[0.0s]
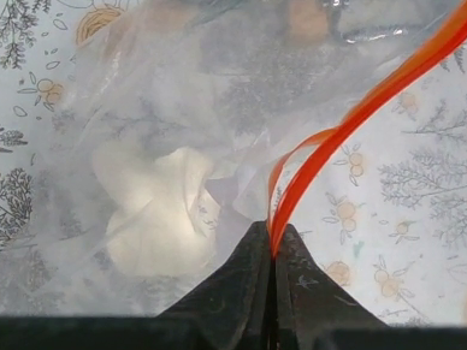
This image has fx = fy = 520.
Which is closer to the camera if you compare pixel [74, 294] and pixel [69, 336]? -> Pixel [69, 336]
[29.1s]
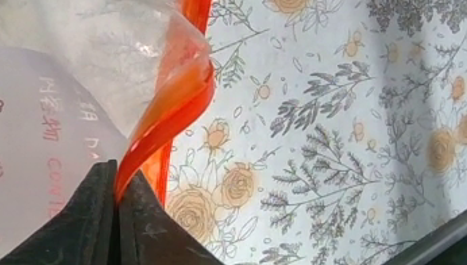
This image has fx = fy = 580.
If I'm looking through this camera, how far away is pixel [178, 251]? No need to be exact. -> 4 inches
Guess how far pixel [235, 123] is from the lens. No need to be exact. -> 15 inches
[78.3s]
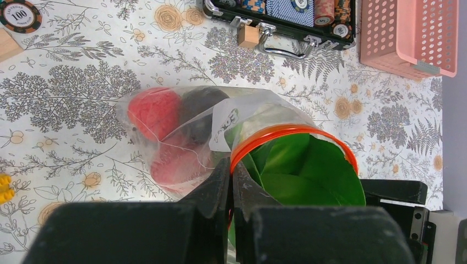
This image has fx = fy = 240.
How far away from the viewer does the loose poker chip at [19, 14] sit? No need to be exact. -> 11 inches
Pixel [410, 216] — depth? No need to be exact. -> 9 inches
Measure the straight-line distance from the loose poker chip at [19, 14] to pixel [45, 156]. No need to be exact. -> 7 inches
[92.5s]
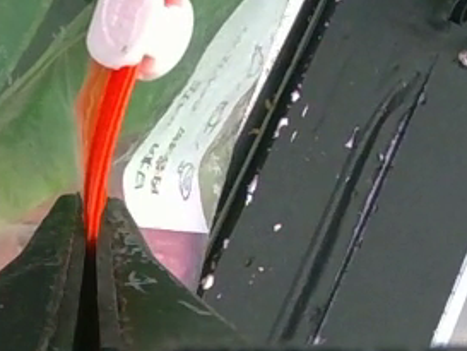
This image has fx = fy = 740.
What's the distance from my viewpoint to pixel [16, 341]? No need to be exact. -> 3 inches
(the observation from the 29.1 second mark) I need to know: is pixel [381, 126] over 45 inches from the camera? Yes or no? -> No
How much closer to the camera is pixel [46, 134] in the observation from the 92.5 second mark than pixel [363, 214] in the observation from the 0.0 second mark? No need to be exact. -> 8 inches
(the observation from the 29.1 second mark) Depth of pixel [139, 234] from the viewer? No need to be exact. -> 4 inches
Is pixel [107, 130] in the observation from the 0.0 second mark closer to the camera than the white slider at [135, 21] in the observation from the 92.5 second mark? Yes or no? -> No
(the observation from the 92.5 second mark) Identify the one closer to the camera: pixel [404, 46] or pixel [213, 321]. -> Pixel [213, 321]
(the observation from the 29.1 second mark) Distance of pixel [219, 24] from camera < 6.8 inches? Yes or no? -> No
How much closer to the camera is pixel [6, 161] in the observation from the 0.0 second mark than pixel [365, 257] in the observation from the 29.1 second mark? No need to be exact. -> 6 inches
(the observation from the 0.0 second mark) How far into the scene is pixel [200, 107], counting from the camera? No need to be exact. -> 14 inches
